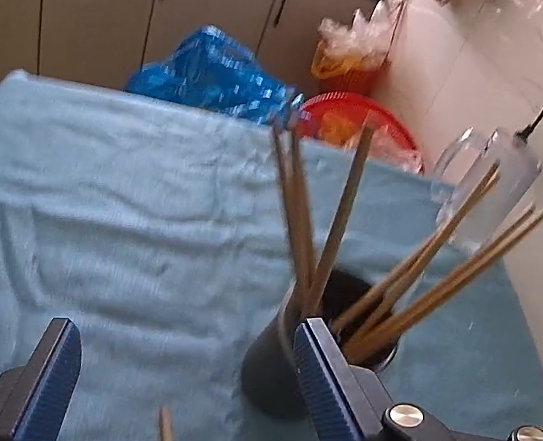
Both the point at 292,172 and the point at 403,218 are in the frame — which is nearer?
the point at 292,172

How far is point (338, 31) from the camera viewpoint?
1.199 m

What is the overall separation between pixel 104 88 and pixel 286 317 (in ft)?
4.643

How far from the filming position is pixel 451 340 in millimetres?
448

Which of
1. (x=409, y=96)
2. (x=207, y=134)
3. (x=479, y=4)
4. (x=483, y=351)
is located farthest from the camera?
(x=409, y=96)

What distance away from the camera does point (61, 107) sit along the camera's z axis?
0.477 meters

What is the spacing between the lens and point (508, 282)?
0.561 metres

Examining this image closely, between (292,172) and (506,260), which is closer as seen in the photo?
(292,172)

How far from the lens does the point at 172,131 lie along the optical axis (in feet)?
1.698

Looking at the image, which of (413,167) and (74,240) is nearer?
(74,240)

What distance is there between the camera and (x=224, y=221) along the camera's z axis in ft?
1.460

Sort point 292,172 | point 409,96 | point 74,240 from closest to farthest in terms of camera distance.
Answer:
point 292,172, point 74,240, point 409,96

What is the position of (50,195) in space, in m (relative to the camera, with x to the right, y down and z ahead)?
(-0.205, -0.023, 0.384)

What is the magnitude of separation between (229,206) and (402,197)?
265 mm

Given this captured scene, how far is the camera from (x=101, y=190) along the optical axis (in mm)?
412

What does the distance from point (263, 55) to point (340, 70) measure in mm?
340

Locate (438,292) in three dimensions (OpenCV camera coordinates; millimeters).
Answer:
(109, 46, 275)

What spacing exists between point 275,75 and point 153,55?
421 millimetres

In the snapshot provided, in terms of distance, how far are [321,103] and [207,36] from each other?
0.286 meters

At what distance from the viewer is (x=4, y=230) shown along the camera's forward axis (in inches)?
13.29

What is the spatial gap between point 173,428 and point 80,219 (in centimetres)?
20.5

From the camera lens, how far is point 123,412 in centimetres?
28.0

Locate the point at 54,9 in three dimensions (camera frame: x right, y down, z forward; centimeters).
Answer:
(-67.8, -69.3, 121.5)
